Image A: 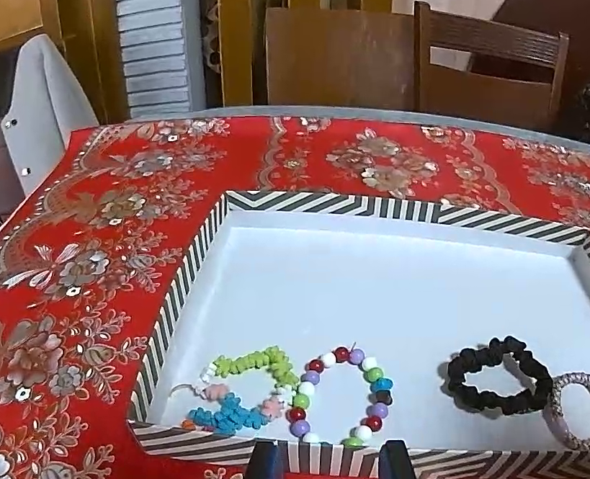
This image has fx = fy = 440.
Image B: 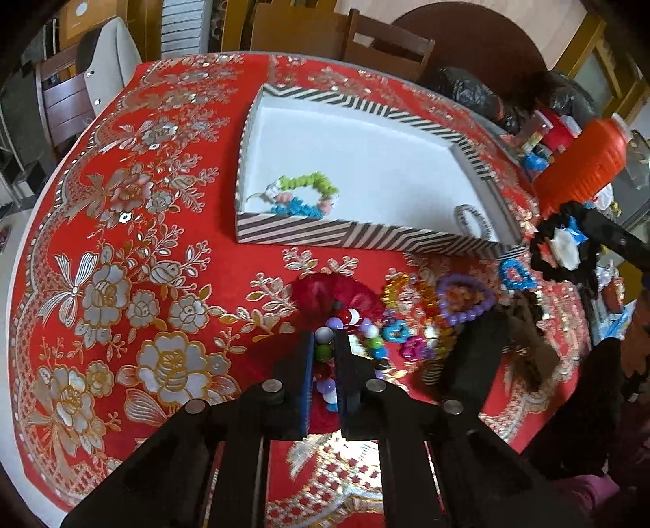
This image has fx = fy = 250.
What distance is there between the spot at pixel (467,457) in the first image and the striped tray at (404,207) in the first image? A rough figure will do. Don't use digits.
Two hundred twenty-eight millimetres.
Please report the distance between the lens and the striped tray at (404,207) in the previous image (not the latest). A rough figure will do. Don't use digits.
Three hundred sixty-six millimetres.
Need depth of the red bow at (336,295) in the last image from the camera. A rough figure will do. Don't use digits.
One hundred sixty-eight millimetres.
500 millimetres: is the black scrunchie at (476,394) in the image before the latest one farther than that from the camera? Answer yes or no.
No.
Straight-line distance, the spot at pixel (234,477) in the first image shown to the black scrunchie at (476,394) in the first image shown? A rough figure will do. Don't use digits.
One hundred forty-eight millimetres.
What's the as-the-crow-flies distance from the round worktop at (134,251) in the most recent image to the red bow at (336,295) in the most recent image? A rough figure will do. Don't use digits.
One hundred sixty-four millimetres.
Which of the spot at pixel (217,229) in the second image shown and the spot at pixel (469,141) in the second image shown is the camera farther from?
The spot at pixel (469,141) in the second image shown.
